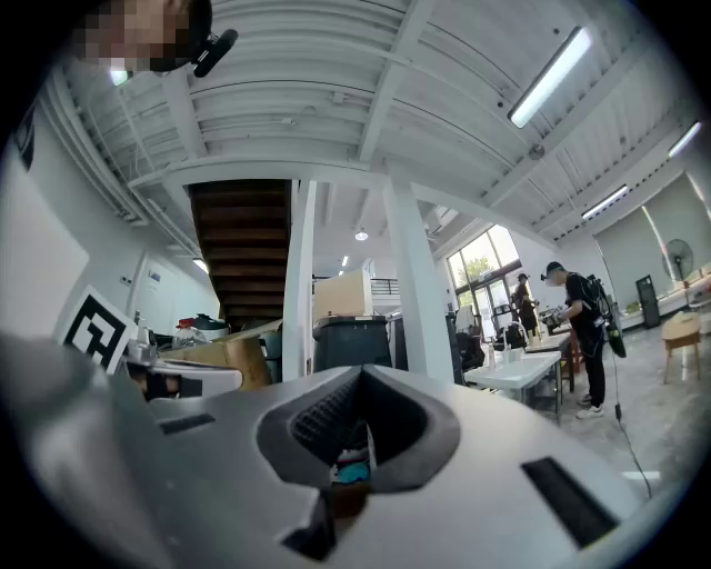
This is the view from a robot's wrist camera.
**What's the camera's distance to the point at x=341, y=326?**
1.13 m

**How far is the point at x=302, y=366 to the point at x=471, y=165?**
2.74 m

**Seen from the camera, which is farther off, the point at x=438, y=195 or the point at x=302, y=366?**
The point at x=438, y=195

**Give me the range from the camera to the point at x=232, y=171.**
1.23 m

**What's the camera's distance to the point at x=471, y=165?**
1.58 m

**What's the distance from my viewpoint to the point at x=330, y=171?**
1.44 m

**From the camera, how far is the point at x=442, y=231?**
6.60 m

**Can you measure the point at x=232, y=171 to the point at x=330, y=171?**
0.98 m

